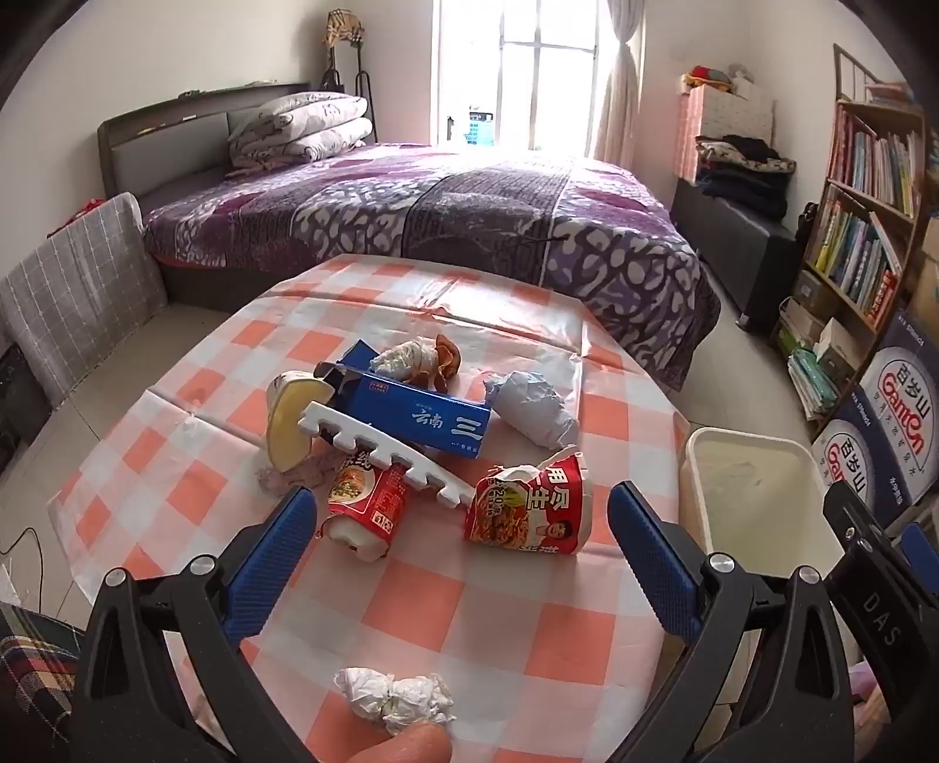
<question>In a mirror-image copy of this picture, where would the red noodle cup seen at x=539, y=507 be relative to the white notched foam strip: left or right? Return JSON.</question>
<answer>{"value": "left"}</answer>
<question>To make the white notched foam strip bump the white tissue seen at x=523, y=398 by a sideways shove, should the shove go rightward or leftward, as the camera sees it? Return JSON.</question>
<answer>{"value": "rightward"}</answer>
